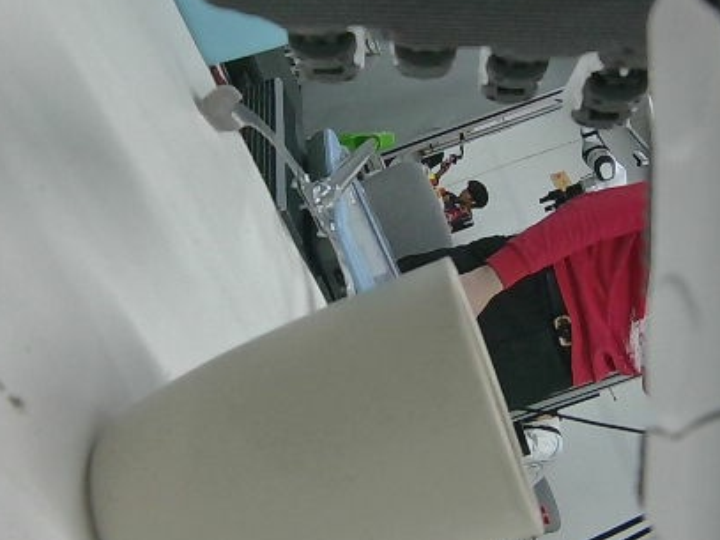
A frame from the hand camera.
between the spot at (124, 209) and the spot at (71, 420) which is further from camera the spot at (124, 209)
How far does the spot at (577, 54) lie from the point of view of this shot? 3.7 inches
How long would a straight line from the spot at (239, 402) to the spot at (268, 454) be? 0.6 inches
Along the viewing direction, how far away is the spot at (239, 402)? 8.1 inches
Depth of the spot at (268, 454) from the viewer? 7.8 inches
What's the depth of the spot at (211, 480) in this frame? 8.0 inches
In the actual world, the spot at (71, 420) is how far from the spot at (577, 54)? 7.0 inches
